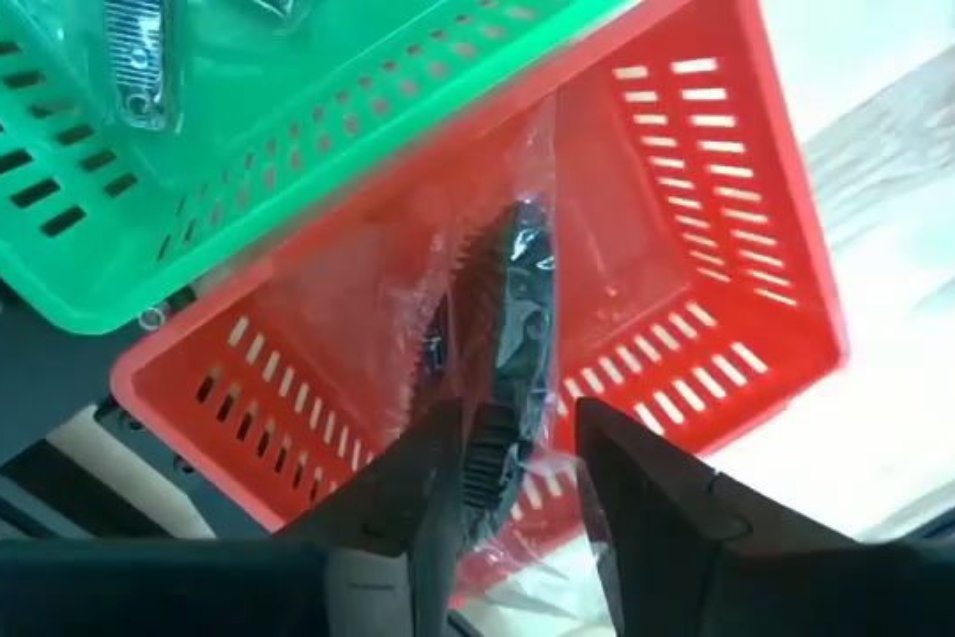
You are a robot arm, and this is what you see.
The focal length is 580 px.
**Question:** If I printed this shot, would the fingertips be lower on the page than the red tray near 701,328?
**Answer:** Yes

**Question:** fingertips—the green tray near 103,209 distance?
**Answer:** Approximately 10.9 centimetres

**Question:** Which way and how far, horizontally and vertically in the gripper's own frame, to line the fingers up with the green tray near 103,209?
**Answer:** Left 9.7 centimetres, up 3.5 centimetres

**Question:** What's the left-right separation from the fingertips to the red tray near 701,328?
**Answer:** Right 6.4 centimetres

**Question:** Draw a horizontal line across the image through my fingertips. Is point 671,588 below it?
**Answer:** Yes

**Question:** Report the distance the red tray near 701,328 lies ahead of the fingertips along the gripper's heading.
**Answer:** Approximately 7.9 centimetres

